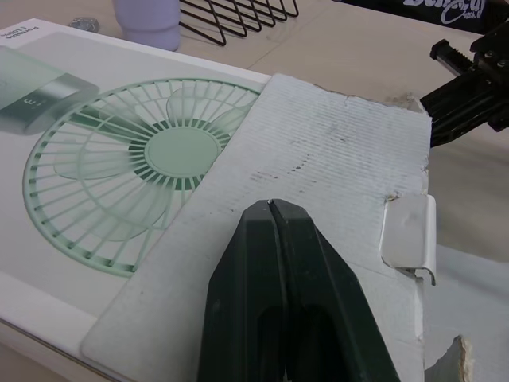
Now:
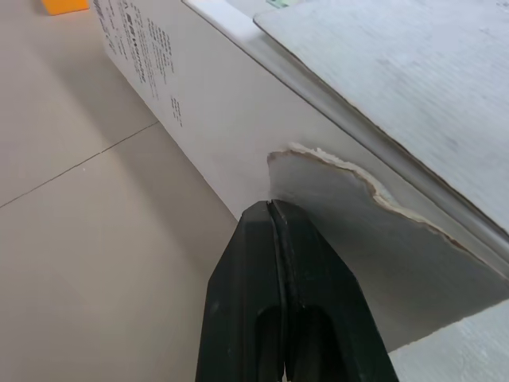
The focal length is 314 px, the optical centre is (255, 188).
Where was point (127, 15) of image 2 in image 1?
out of view
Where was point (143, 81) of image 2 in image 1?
out of view
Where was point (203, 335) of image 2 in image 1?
on the gripper
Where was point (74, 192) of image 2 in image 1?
out of view
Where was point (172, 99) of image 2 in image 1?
out of view
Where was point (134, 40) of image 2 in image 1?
out of view
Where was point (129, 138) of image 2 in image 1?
out of view
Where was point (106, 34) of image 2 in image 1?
out of view
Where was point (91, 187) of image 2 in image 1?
out of view
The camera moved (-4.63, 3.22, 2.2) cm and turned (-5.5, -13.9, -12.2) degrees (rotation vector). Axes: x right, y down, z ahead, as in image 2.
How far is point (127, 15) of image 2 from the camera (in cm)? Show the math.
In image 1: out of view, so can't triangulate
Estimated depth ≈ 14.0 cm
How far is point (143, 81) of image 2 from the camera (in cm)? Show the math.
In image 1: out of view, so can't triangulate
Estimated depth ≈ 17.0 cm
